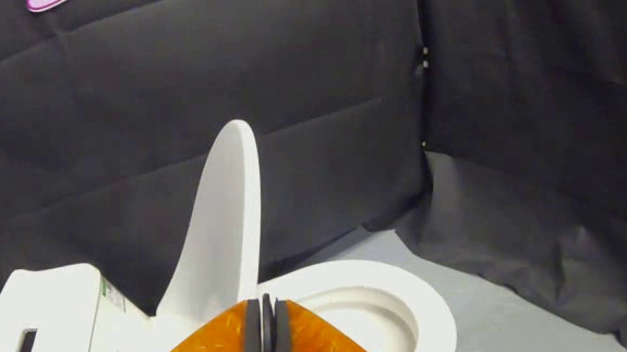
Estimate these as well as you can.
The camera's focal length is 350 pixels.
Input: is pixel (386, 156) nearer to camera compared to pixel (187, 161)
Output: No
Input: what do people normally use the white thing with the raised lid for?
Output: it's a toilet, so people use it to relieve themselves and flush the waste away.
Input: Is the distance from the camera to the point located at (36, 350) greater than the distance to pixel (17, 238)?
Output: No
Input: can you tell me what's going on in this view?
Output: there's a white toilet with its lid up, standing on a grey floor in front of dark sheeting that hangs behind it. a gripper with orange and dark parts pokes in from the bottom of the view. a bit of something purple or pink shows at the top left.
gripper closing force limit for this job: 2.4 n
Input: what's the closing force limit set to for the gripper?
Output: it's set to 2.4 n.
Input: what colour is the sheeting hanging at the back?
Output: black or very dark grey
